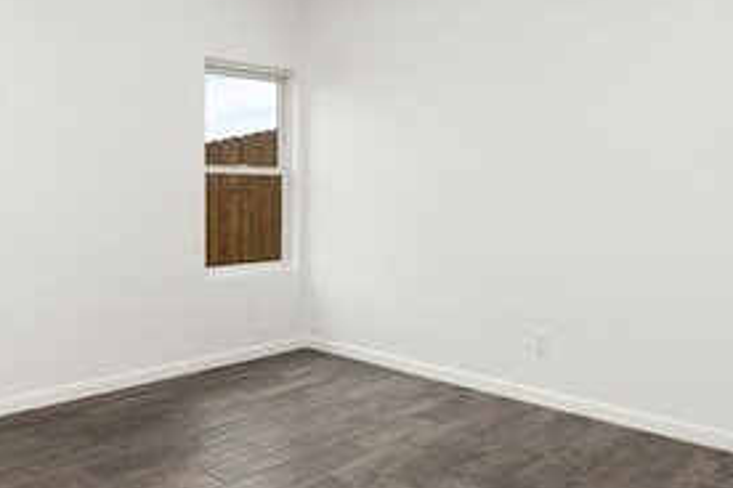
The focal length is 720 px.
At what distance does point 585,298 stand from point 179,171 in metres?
2.52

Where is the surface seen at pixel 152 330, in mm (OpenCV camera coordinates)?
(-1367, 538, 4446)

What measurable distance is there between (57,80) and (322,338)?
8.96 ft

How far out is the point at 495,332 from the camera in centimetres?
457

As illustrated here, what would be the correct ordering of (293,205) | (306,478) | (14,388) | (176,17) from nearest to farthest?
1. (306,478)
2. (14,388)
3. (176,17)
4. (293,205)

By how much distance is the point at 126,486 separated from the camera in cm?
295

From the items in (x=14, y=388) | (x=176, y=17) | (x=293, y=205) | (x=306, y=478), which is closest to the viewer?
(x=306, y=478)

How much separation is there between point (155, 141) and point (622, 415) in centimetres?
304

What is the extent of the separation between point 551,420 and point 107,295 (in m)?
2.56

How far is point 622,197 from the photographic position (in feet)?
13.3

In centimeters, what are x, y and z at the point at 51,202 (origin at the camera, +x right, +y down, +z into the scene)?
(-178, -23, 383)

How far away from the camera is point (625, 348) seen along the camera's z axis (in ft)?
13.4

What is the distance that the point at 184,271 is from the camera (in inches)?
182

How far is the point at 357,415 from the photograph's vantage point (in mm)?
4032

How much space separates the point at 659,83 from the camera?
387 cm

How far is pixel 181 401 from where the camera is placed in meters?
4.08

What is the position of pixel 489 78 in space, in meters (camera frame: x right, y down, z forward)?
(0.71, -1.02, 4.48)

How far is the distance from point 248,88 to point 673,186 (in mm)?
2853

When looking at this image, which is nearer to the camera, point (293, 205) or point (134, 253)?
point (134, 253)

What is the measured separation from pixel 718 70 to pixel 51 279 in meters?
3.57

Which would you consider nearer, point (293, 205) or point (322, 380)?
point (322, 380)

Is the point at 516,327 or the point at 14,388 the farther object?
the point at 516,327

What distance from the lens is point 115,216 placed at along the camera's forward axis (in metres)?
4.18
